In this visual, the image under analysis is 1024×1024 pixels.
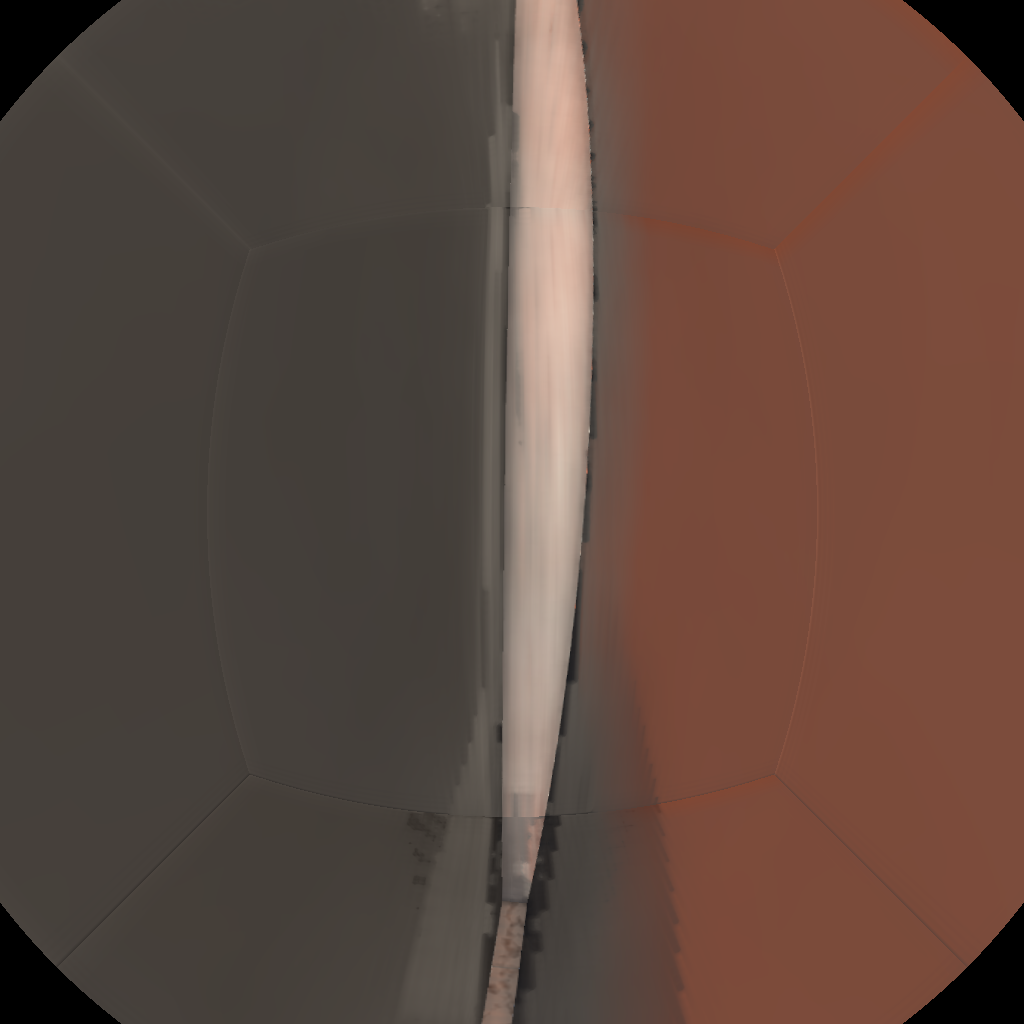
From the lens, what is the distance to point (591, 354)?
1.101ft

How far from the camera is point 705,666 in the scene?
0.223 ft

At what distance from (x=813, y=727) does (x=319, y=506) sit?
90 millimetres

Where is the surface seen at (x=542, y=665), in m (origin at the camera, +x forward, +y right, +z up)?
(0.447, 0.037, -0.187)

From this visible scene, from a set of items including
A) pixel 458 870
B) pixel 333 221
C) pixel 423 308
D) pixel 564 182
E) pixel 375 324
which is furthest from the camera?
pixel 564 182

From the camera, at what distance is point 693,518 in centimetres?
8.4

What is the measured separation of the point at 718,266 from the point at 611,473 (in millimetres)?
157

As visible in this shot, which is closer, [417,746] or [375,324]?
[375,324]

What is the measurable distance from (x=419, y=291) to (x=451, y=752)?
0.738ft

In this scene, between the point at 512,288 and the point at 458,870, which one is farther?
the point at 512,288

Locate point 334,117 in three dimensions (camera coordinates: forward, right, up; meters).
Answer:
(0.045, -0.038, 0.083)

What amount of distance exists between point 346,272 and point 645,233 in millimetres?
113

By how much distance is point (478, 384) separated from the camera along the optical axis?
22.5cm

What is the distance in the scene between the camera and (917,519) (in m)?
0.021

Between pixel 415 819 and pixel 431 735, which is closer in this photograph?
pixel 415 819

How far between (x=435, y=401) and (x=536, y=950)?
0.624 meters

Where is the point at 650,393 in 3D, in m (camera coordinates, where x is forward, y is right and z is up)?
(0.127, 0.049, 0.042)

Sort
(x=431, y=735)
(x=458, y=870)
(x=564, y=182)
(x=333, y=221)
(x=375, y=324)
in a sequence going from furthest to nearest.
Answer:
1. (x=564, y=182)
2. (x=458, y=870)
3. (x=431, y=735)
4. (x=375, y=324)
5. (x=333, y=221)

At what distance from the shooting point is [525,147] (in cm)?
27.1

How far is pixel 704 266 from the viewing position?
69 mm

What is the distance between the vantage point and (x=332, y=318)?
68 mm

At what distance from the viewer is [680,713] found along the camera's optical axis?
7.6cm
